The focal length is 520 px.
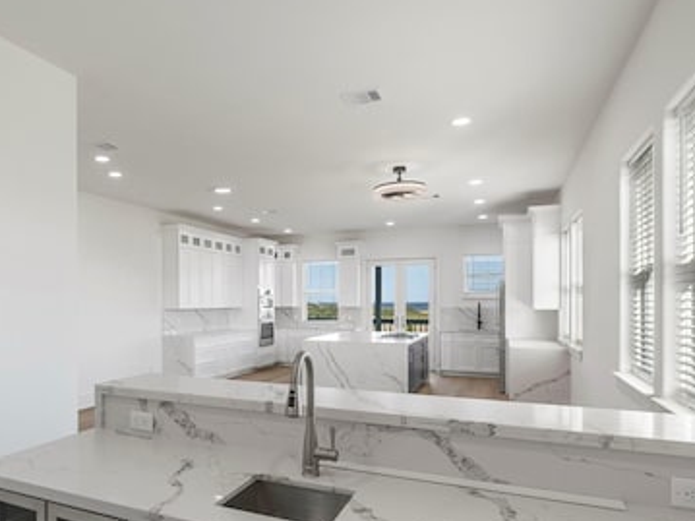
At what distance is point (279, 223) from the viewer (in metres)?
9.29

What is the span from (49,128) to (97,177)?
9.19 feet

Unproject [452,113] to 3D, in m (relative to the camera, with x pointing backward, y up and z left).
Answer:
(-4.19, 1.08, -0.72)

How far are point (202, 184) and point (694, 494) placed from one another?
5536 millimetres

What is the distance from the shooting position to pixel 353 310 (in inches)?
412

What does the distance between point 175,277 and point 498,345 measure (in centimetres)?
542

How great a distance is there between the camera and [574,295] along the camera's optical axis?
6.13 m

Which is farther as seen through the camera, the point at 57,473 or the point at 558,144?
the point at 558,144

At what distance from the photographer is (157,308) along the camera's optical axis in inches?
298

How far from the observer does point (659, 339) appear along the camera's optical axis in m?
2.75

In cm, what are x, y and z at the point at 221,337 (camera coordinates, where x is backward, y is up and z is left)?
(-842, -130, 213)

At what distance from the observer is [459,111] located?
4168 mm

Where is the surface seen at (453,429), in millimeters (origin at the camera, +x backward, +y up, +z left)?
(-1602, -500, -296)

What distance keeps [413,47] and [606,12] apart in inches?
35.6

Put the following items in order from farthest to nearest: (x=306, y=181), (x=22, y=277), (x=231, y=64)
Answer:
(x=306, y=181) > (x=231, y=64) > (x=22, y=277)

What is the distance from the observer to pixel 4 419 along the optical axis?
2458 mm

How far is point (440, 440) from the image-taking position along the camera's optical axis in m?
1.62

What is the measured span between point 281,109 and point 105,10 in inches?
62.8

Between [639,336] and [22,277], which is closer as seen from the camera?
[22,277]

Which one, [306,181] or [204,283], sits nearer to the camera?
[306,181]

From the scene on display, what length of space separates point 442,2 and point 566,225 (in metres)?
4.46

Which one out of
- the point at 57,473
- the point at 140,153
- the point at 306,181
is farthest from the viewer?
the point at 306,181

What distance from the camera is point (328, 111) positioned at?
3.99 m
